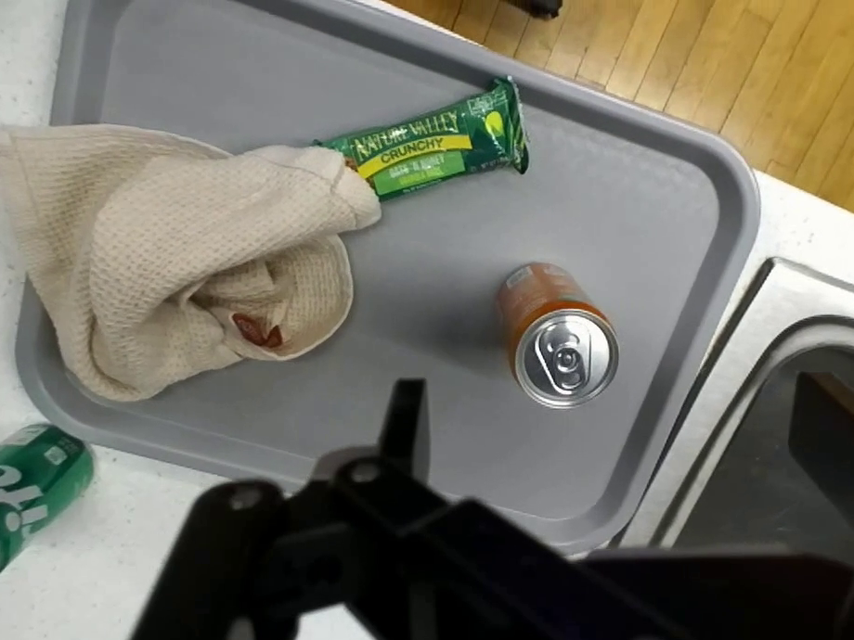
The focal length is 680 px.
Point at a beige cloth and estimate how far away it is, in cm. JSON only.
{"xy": [161, 242], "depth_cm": 33.6}
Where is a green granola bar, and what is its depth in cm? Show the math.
Location: (440, 144)
Edge pixels: (362, 177), (522, 121)
Span in pixels = √((522 − 362)² + (177 − 121)²) = 170 px
Actual span ≈ 9.9 cm
Depth = focal length × actual span ÷ span in pixels = 680 × 9.9 ÷ 170 = 39.6 cm
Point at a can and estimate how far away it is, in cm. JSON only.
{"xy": [565, 356], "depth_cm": 34.2}
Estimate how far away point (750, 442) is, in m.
0.486
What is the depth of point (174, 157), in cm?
39.6
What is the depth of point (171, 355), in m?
0.395
